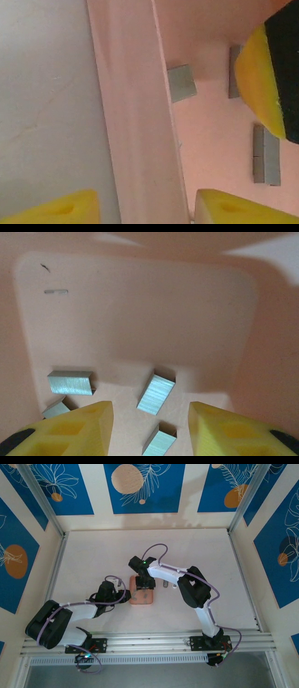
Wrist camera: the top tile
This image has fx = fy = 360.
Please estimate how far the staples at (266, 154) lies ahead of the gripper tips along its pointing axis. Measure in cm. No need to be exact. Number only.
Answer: 6
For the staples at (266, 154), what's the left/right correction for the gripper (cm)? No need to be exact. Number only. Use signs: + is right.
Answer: 6
